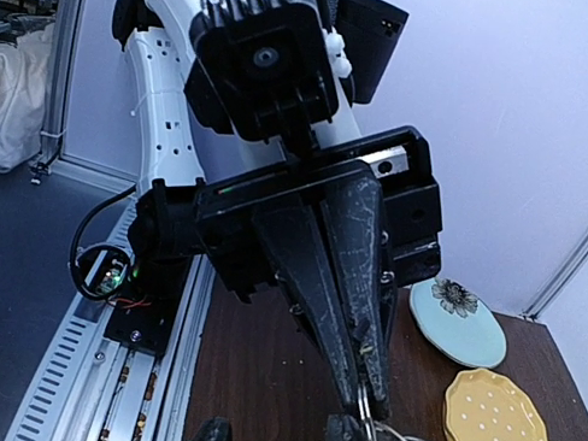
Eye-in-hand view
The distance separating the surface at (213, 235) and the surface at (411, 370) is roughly 46.0 cm.
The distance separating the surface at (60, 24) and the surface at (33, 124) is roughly 15.6 cm.
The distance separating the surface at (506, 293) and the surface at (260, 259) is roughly 78.6 cm.
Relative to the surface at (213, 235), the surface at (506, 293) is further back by 63.2 cm.
